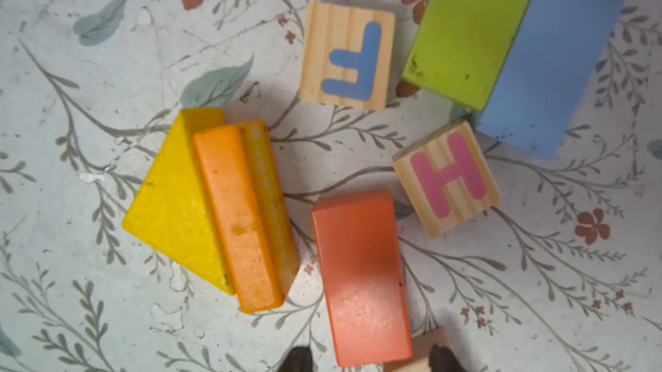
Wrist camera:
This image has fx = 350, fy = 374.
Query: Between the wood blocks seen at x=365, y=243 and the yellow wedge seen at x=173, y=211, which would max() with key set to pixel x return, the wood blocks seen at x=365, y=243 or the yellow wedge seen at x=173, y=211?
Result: The wood blocks
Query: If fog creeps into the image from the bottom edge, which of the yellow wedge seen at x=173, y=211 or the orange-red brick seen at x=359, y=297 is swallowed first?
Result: The orange-red brick
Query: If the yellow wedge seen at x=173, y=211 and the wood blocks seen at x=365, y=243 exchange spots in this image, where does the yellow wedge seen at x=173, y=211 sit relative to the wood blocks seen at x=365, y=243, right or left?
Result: Right
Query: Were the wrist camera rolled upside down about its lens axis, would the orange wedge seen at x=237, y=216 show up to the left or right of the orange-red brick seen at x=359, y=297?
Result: Right
